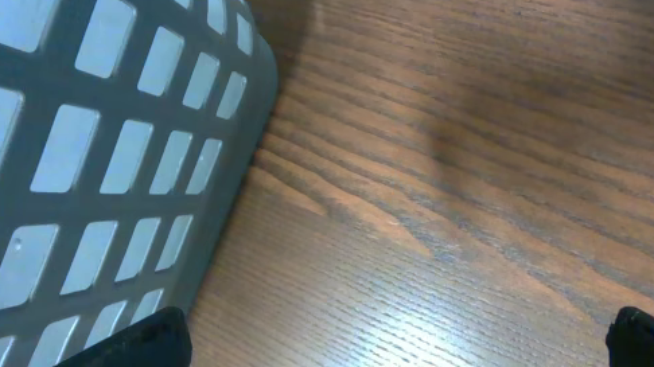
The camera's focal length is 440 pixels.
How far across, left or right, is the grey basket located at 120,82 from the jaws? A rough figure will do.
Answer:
left by 0.08 meters
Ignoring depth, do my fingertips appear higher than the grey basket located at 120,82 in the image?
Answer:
no
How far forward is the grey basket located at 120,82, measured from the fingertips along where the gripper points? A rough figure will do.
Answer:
0.05 meters
